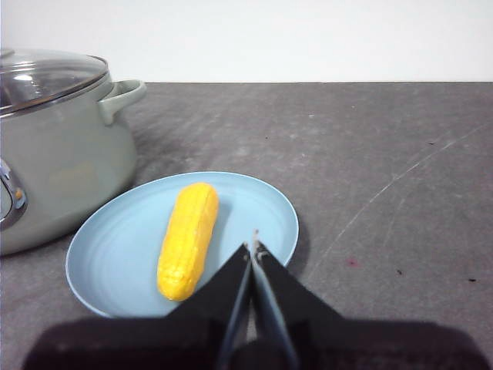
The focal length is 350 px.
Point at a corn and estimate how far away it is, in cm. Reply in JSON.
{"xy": [188, 239], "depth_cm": 27.7}
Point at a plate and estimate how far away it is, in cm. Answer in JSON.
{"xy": [108, 254], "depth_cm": 31.4}
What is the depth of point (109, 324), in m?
0.06
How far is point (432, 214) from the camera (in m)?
0.34
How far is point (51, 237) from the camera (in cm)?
32.5
